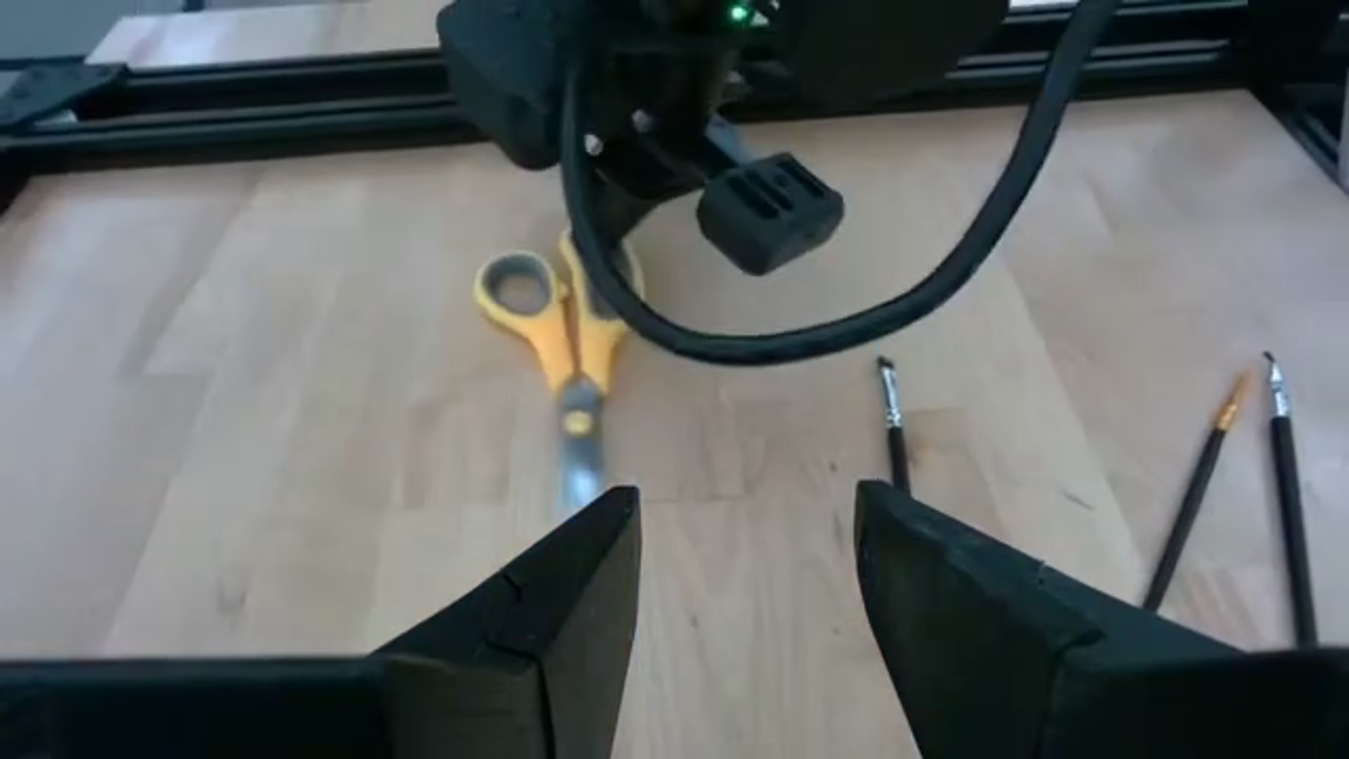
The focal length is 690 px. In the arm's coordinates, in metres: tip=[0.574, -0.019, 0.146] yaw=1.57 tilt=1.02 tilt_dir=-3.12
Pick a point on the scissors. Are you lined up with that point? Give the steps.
Scissors: pixel (565, 348)
Spot straight below the gripper: (730, 715)
Offset right in the picture: about -0.065 m
Offset up in the picture: about 0.147 m
Picture right, in the arm's axes = (cos(yaw), sin(yaw)) = (cos(1.57), sin(1.57)) = (0.001, 1.000)
Picture up, in the arm's axes = (-sin(yaw), cos(yaw)) = (-1.000, 0.001)
Move = offset right * picture right + offset up * picture up = -0.065 * (0.001, 1.000) + 0.147 * (-1.000, 0.001) = (-0.147, -0.065) m
New position = tip + move = (0.574, -0.019) + (-0.147, -0.065) = (0.427, -0.084) m
Length of the move = sqrt((-0.147)^2 + (-0.065)^2) = 0.161 m
Lined up (within 0.02 m)? 0.161 >= 0.02, so no
